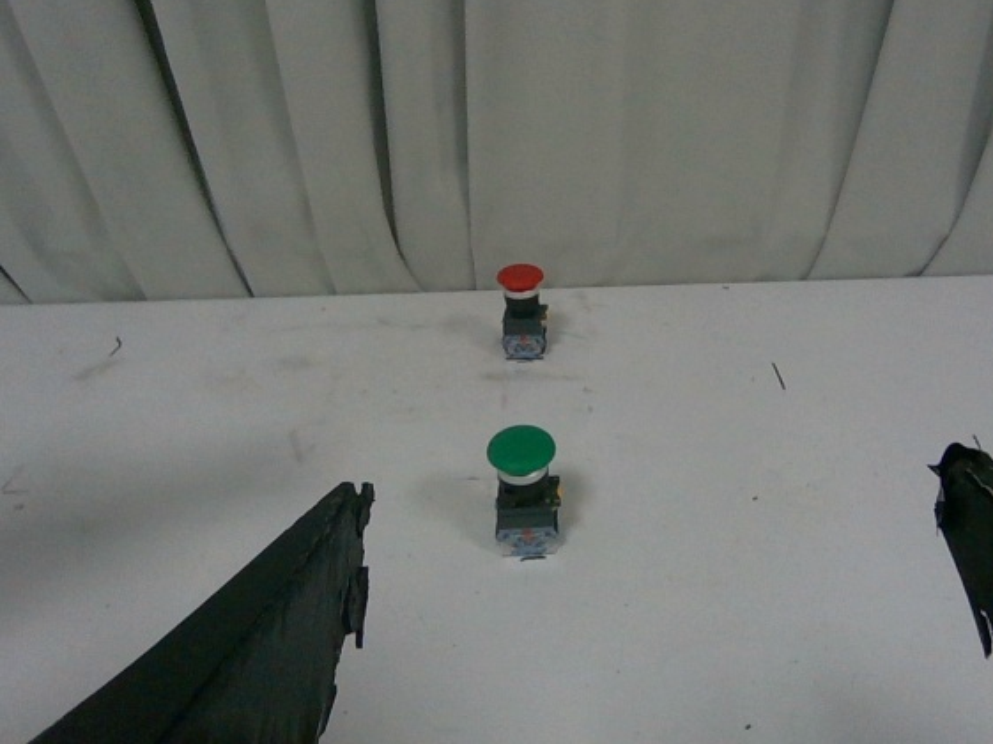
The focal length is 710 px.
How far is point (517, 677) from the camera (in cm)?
35.7
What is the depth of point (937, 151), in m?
0.618
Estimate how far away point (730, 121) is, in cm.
60.7
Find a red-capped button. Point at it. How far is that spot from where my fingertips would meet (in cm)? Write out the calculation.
Where the fingertips would meet: pixel (622, 486), depth ~ 10.0 cm
Red-capped button: pixel (517, 279), depth ~ 57.5 cm
Ahead = object depth - fingertip depth = 57.5 - 10.0 = 47.5 cm
Right of the fingertips ~ -4.8 cm
Down from the fingertips ~ -6.2 cm
Total distance = sqrt(ahead**2 + right**2 + down**2) = sqrt(47.5**2 + (-4.8)**2 + (-6.2)**2) = 48.1 cm
